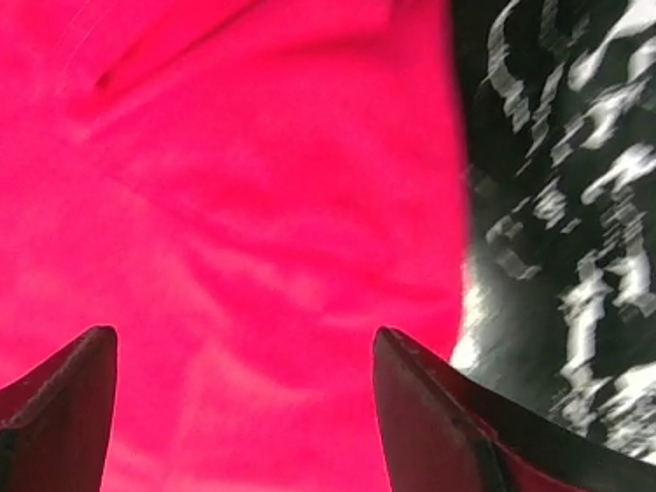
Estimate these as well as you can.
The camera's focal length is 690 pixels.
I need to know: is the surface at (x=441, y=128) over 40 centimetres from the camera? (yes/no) No
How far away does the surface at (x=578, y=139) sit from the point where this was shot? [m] I'd estimate 0.228 metres.
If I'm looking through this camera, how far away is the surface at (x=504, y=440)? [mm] The camera is 89 millimetres from the surface at (x=504, y=440).
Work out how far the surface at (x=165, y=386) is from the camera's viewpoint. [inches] About 11.1 inches from the camera.
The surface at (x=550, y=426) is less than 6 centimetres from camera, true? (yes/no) No
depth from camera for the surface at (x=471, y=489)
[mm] 87 millimetres or so.
